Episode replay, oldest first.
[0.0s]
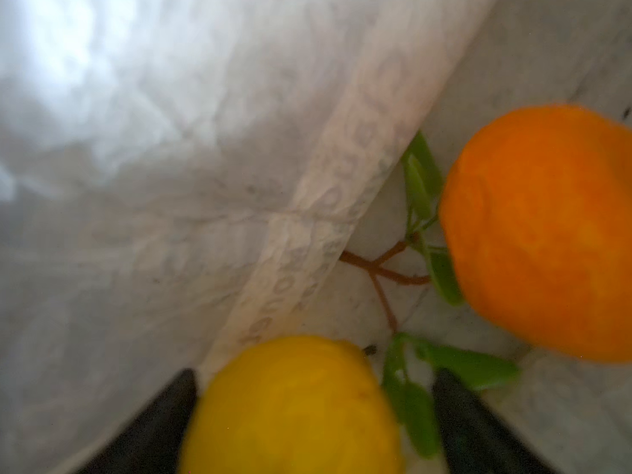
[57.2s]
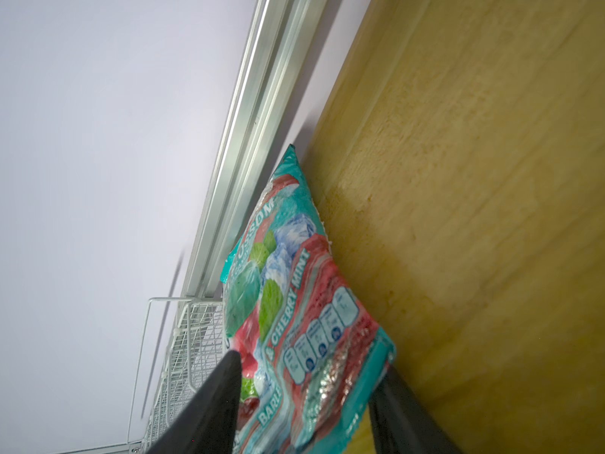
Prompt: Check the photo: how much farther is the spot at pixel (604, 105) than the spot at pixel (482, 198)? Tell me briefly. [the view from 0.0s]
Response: Roughly 24 mm.

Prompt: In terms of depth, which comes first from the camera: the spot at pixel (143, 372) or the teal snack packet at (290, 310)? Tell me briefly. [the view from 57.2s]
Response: the teal snack packet at (290, 310)

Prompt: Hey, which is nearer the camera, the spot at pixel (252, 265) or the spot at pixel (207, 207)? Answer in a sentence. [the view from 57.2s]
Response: The spot at pixel (252, 265) is in front.

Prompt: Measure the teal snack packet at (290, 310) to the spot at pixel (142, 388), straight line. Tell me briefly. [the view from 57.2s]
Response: Close to 535 mm.

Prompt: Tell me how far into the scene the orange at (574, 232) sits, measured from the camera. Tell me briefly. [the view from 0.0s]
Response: 62 mm from the camera.

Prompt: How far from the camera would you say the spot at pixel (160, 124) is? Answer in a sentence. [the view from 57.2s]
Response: It's roughly 183 mm from the lens.

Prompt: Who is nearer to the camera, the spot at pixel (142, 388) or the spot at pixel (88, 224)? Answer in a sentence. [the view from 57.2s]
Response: The spot at pixel (88, 224) is nearer.

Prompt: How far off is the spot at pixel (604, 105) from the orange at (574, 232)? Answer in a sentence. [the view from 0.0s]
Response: It's about 68 mm.

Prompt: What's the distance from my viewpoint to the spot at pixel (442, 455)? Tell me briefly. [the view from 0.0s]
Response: Looks like 89 mm.

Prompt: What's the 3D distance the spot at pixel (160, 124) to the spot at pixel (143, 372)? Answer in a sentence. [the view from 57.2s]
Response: They're about 434 mm apart.

